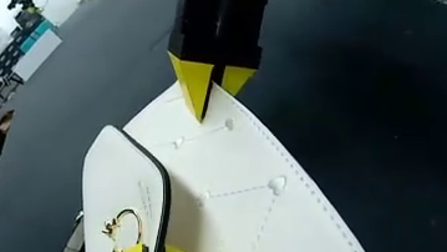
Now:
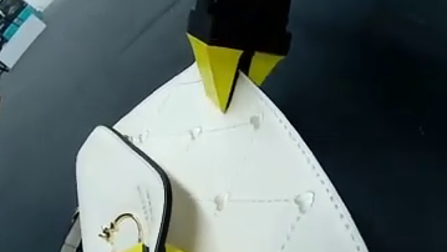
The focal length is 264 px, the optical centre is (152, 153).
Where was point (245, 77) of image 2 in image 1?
[219, 88]
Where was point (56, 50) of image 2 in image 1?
[70, 65]
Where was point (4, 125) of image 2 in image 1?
[16, 133]
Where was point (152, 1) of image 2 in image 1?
[160, 21]
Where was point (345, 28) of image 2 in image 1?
[333, 42]
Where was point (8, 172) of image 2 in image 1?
[17, 179]
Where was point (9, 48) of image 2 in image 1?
[25, 61]
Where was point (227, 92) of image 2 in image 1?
[201, 103]
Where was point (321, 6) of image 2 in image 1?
[313, 23]
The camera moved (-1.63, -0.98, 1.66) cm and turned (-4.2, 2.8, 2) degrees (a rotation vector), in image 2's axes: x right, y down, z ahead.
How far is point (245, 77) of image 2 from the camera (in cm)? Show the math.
Same point in image 1: (219, 88)
Lens distortion: too large to triangulate
Depth: about 13.6 cm
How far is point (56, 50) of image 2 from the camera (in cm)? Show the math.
Same point in image 1: (70, 65)
Lens distortion: too large to triangulate
Depth: about 69.7 cm
